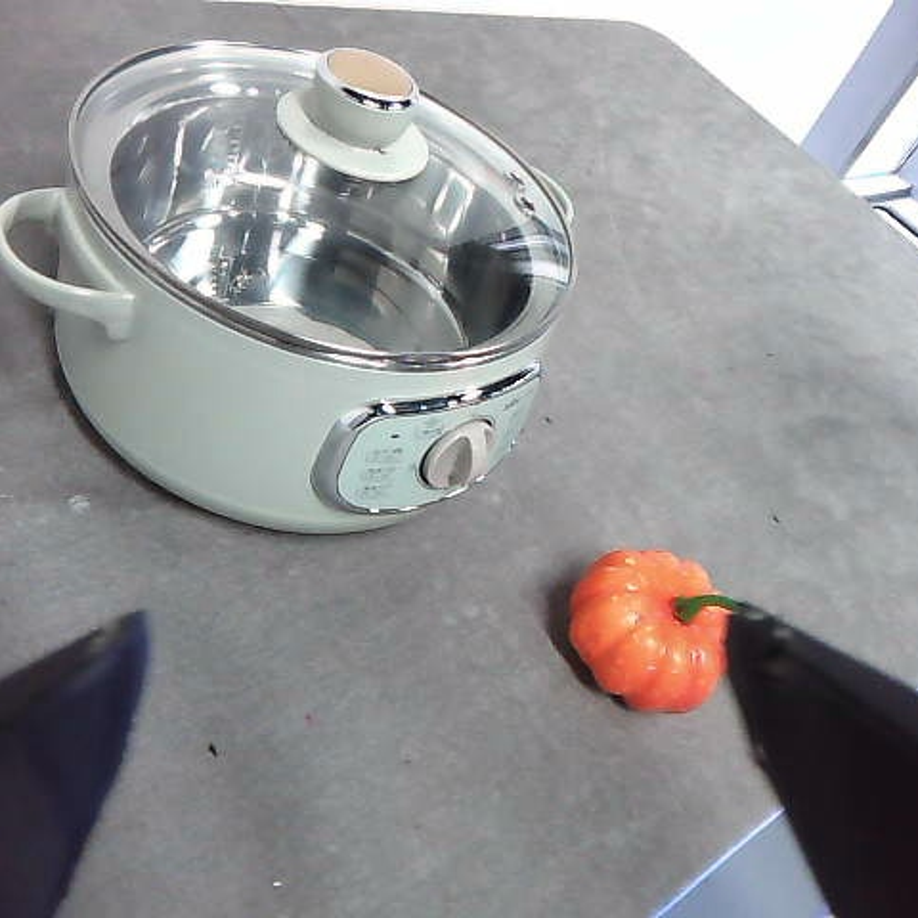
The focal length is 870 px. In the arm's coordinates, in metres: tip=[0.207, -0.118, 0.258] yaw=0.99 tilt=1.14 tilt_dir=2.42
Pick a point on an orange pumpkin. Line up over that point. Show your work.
Orange pumpkin: at (649, 622)
Going straight down, the gripper lands: below the image
Error right in the image ≈ 0.167 m
Error up in the image ≈ 0.160 m
Image right, in the arm's axes = (cos(yaw), sin(yaw)) = (cos(0.99), sin(0.99)) = (0.549, 0.836)
Image up, in the arm's axes = (-sin(yaw), cos(yaw)) = (-0.836, 0.549)
Move = error right * image right + error up * image up = 0.167 * (0.549, 0.836) + 0.160 * (-0.836, 0.549) = (-0.042, 0.227) m
Target = tip + move = (0.207, -0.118) + (-0.042, 0.227) = (0.165, 0.109) m
Distance to move = sqrt((-0.042)^2 + 0.227^2) = 0.231 m
Already lined up (within 0.02 m)? 0.231 >= 0.02, so no
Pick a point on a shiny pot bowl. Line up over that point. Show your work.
Shiny pot bowl: at (308, 285)
Going straight down, the gripper lands: below the image
Error right in the image ≈ -0.019 m
Error up in the image ≈ 0.375 m
Image right, in the arm's axes = (cos(yaw), sin(yaw)) = (cos(0.99), sin(0.99)) = (0.549, 0.836)
Image up, in the arm's axes = (-sin(yaw), cos(yaw)) = (-0.836, 0.549)
Move = error right * image right + error up * image up = -0.019 * (0.549, 0.836) + 0.375 * (-0.836, 0.549) = (-0.324, 0.190) m
Target = tip + move = (0.207, -0.118) + (-0.324, 0.190) = (-0.117, 0.072) m
Distance to move = sqrt((-0.324)^2 + 0.190^2) = 0.376 m
Already lined up (within 0.02 m)? 0.376 >= 0.02, so no
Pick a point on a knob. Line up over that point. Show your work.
Knob: at (458, 458)
Going straight down, the gripper lands: below the image
Error right in the image ≈ 0.059 m
Error up in the image ≈ 0.204 m
Image right, in the arm's axes = (cos(yaw), sin(yaw)) = (cos(0.99), sin(0.99)) = (0.549, 0.836)
Image up, in the arm's axes = (-sin(yaw), cos(yaw)) = (-0.836, 0.549)
Move = error right * image right + error up * image up = 0.059 * (0.549, 0.836) + 0.204 * (-0.836, 0.549) = (-0.138, 0.161) m
Target = tip + move = (0.207, -0.118) + (-0.138, 0.161) = (0.069, 0.043) m
Distance to move = sqrt((-0.138)^2 + 0.161^2) = 0.212 m
Already lined up (within 0.02 m)? 0.212 >= 0.02, so no
